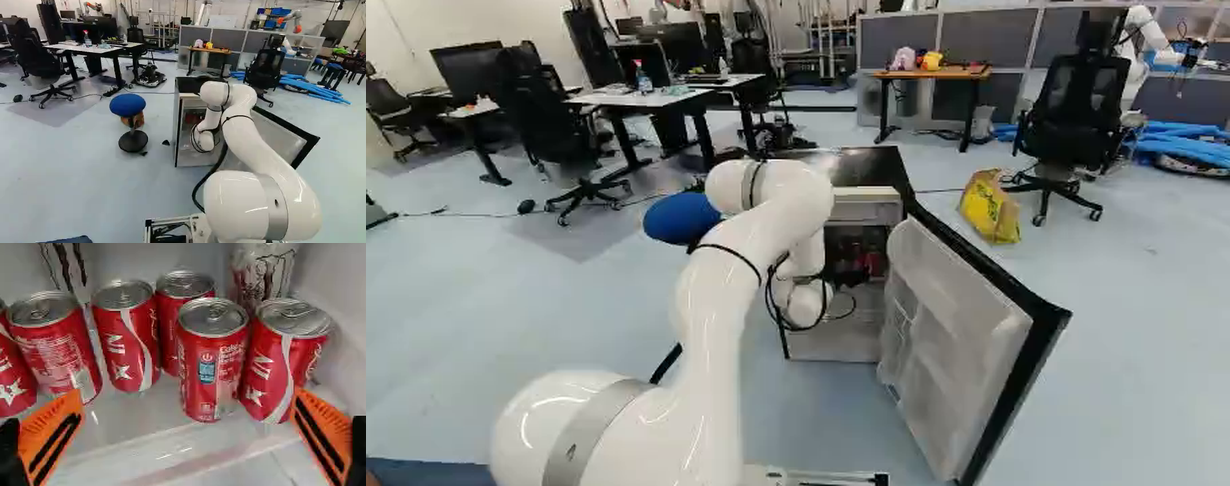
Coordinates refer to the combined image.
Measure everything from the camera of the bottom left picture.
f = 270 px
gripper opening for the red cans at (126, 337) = 5.1 cm
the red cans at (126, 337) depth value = 23.2 cm
